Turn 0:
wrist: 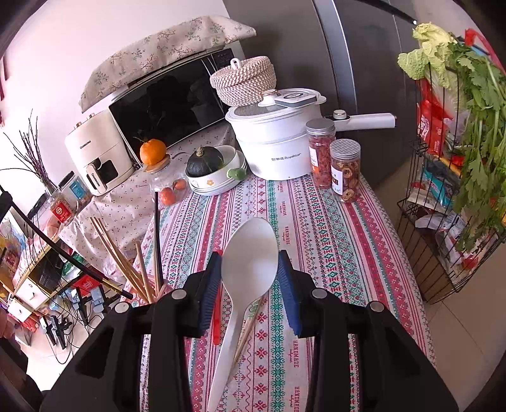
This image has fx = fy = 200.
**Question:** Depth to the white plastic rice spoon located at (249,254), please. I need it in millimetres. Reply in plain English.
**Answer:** 121 millimeters.

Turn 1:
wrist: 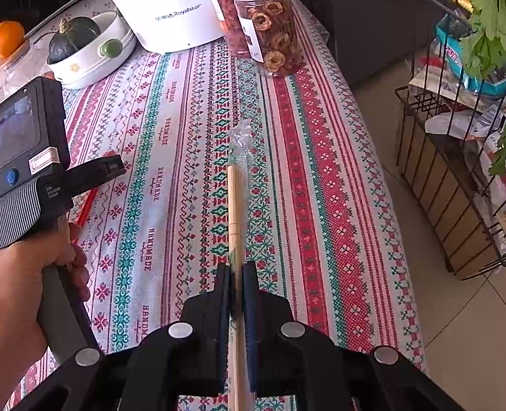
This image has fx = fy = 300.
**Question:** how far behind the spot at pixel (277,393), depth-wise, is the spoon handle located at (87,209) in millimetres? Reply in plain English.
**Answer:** It's 231 millimeters deeper.

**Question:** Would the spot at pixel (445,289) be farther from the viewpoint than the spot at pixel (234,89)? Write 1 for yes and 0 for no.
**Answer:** 1

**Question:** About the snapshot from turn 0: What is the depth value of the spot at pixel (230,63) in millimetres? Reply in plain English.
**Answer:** Estimated at 519 millimeters.

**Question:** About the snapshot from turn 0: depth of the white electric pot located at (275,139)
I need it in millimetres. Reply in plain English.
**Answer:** Roughly 384 millimeters from the viewpoint.

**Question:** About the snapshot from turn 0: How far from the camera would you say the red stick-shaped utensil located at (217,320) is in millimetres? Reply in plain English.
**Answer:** The depth is 275 millimeters.

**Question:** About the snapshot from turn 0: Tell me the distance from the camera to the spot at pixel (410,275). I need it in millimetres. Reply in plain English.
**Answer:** Roughly 219 millimeters from the viewpoint.

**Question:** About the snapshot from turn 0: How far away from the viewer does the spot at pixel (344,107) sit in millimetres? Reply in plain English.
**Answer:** 487 millimeters or so.

